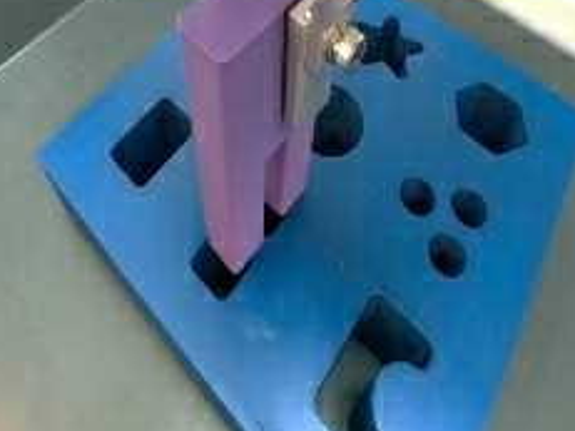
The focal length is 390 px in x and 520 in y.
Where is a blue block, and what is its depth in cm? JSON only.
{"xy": [434, 272], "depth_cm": 18.2}
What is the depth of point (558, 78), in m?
0.30
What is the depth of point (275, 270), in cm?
18.2
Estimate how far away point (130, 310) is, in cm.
22.3
